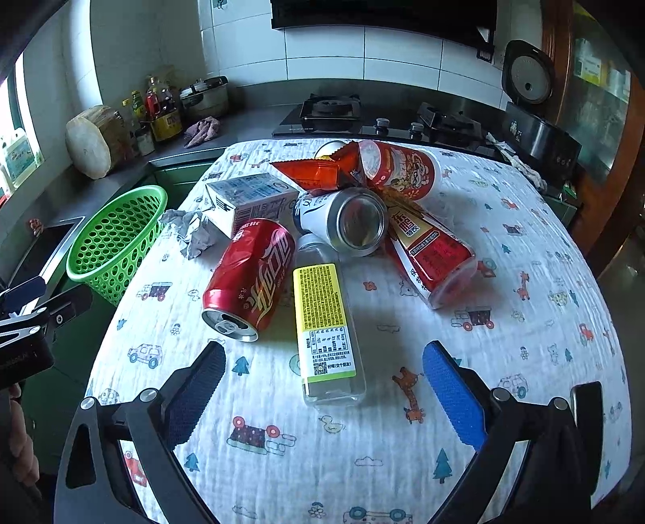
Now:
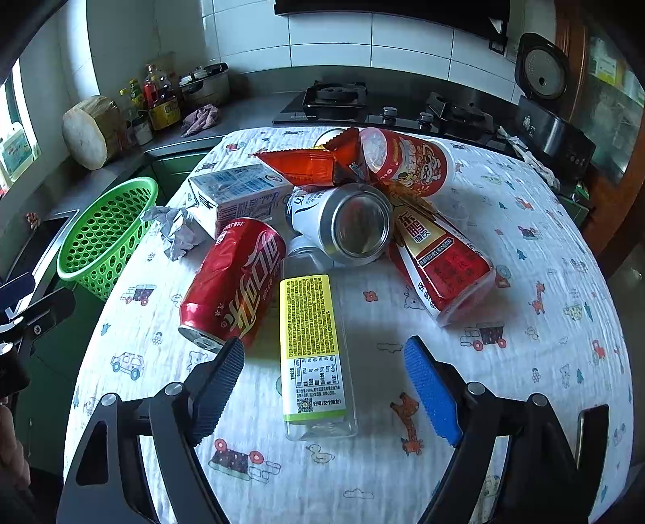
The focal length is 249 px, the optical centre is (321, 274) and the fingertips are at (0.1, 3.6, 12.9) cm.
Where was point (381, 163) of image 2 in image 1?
[376, 171]
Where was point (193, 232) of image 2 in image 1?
[208, 233]
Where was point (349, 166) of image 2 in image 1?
[350, 173]
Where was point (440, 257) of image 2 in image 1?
[428, 247]
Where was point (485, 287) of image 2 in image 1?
[468, 272]
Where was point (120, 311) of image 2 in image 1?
[136, 307]
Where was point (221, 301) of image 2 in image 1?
[244, 286]
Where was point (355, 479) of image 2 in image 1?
[365, 446]
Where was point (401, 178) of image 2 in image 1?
[393, 184]
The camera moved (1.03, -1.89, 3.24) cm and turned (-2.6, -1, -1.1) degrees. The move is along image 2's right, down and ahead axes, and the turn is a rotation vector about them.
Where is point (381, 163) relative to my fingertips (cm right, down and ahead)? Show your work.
Match in image 1: (376, 171)
Lens distortion: small
Without the rotation = (376, 171) rotated by (2.6, 1, 1.1) degrees = (384, 158)
Shift in y = 158 − 163 = -5 px, too small to triangulate
Depth by eye ≈ 22.2 cm
Right of the camera ≈ 5.9 cm
Down from the camera ≈ -10.8 cm
From the fingertips = (right, down, depth) − fingertips = (5.9, -10.8, 22.2) − (0.1, 3.6, 12.9) = (5.8, -14.4, 9.3) cm
Between the fingers? no
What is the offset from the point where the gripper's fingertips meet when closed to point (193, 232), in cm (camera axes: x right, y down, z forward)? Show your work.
Match in image 1: (208, 233)
Lens distortion: too large to triangulate
Depth by eye ≈ 25.0 cm
Right of the camera ≈ -14.4 cm
Down from the camera ≈ -4.7 cm
From the fingertips = (right, down, depth) − fingertips = (-14.4, -4.7, 25.0) − (0.1, 3.6, 12.9) = (-14.5, -8.3, 12.1) cm
Between the fingers? no
